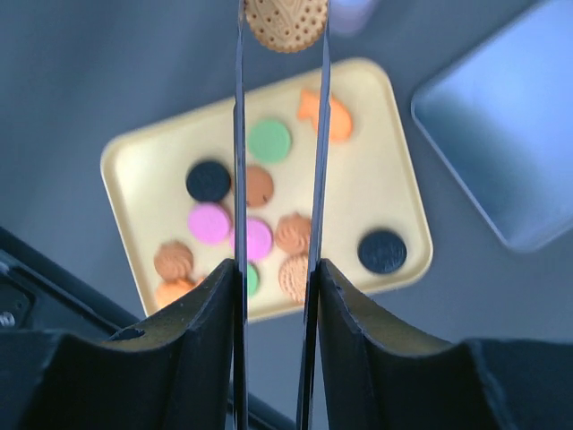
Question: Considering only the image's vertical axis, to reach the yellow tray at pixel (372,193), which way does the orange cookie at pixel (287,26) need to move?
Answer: down

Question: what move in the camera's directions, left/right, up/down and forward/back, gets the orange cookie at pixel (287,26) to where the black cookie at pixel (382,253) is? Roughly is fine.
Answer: 0.09 m right; 0.12 m down; 0.19 m forward

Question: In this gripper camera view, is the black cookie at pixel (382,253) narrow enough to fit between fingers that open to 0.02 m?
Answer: nope

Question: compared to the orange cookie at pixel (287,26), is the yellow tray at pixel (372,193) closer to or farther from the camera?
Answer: farther

